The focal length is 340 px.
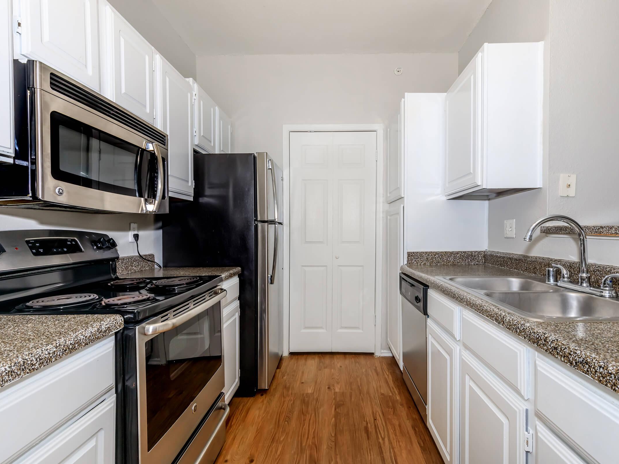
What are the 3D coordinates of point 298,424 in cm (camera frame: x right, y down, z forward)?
(-7, 113, 199)

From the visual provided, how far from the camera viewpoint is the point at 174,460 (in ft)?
4.10

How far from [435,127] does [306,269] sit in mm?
1577

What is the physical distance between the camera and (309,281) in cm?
310

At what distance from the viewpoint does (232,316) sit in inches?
82.3

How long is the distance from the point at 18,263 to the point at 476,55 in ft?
7.62

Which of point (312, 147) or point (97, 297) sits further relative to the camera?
point (312, 147)

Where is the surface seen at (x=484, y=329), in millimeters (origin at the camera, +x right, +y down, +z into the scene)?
(593, 330, 1162)

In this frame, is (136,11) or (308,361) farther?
(308,361)

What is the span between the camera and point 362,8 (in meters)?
2.38

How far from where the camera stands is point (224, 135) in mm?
2784

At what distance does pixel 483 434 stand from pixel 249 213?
1.65 m

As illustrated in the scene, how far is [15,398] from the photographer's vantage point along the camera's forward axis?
26.7 inches

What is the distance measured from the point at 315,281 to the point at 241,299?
0.98m

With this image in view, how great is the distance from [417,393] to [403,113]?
71.8 inches

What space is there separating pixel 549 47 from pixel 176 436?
243 centimetres

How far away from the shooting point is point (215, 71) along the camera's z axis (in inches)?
122

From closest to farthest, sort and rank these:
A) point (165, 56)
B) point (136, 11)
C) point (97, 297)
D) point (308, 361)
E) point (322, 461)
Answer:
point (97, 297) < point (322, 461) < point (136, 11) < point (165, 56) < point (308, 361)

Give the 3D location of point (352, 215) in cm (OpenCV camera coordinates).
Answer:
(39, -15, 308)

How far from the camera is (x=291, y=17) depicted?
8.13 ft

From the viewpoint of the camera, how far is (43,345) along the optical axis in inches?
28.8

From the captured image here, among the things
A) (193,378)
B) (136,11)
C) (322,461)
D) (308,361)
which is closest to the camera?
(193,378)

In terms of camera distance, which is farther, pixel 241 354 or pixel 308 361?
pixel 308 361
